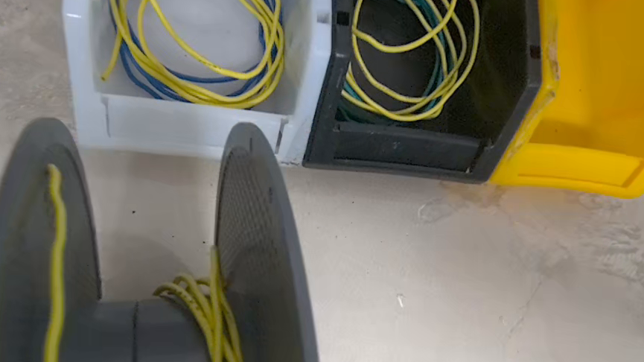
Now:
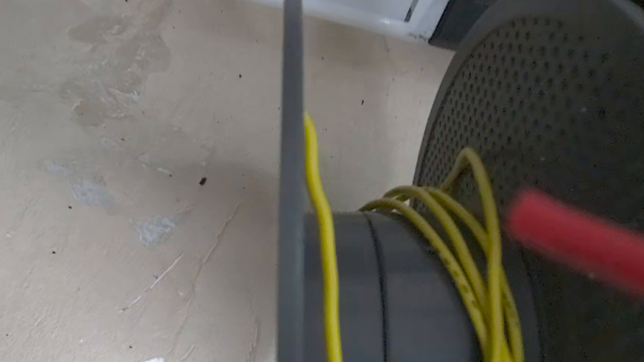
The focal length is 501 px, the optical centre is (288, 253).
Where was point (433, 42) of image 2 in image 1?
[306, 165]
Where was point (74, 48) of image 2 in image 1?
out of view
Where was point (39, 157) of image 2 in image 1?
out of view
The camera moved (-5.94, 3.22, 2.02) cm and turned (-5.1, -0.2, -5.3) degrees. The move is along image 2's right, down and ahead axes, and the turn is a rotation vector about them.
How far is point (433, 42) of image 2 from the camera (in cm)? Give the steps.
Same point in image 1: (306, 165)
Lens distortion: small, but non-square pixels can throw off triangulation
Estimated depth: about 26.2 cm
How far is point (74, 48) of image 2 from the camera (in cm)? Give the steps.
Same point in image 1: out of view, so can't triangulate
Estimated depth: about 24.9 cm
